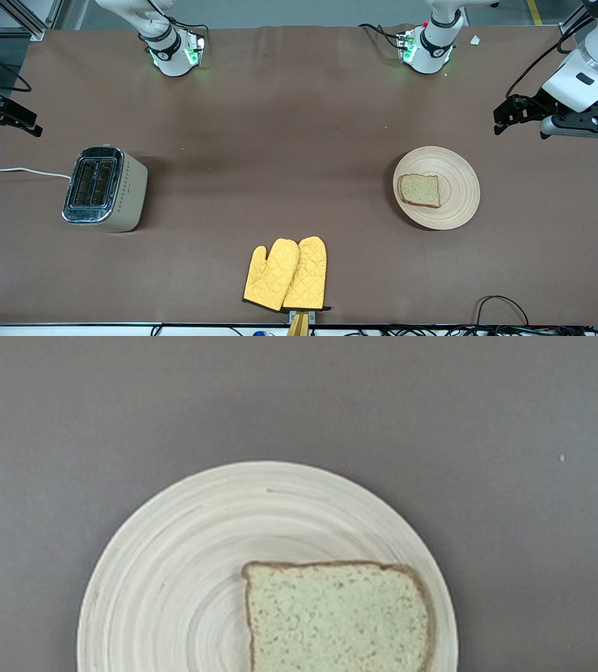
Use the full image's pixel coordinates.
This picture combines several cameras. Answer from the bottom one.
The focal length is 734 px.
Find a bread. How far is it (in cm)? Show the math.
Position in the image: (336, 631)
Edges: (252, 634), (431, 627)
Apparent size = sqrt((431 - 252)^2 + (634 - 627)^2) = 179 px
Actual size ≈ 14.1 cm
Depth = focal length * actual size / apparent size = 734 * 14.1 / 179 = 57.8 cm
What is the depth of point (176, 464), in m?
0.615
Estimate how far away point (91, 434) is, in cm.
61.2
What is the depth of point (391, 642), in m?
0.572
